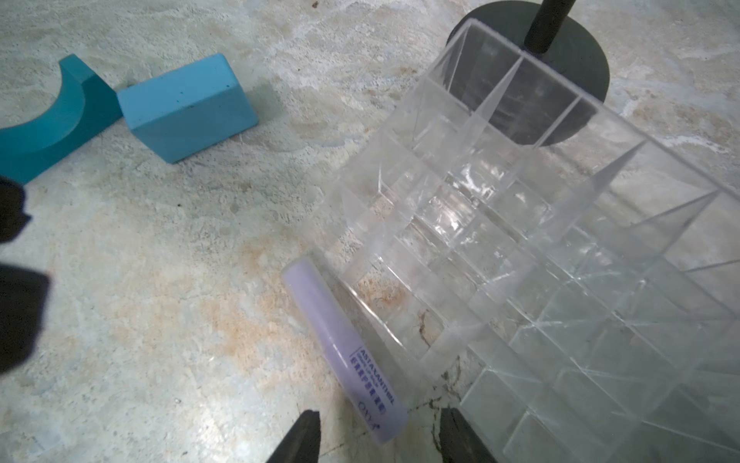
Camera directions only: what left/right, up/down and forward/back move takes the blue block located at (x=188, y=108) to the slim pale lavender tube located at (x=366, y=386)? (Unit: centimetres)
Right by 9 cm / down by 12 cm / back by 1 cm.

Does the slim pale lavender tube come in narrower than 3 cm? True or false?
True.

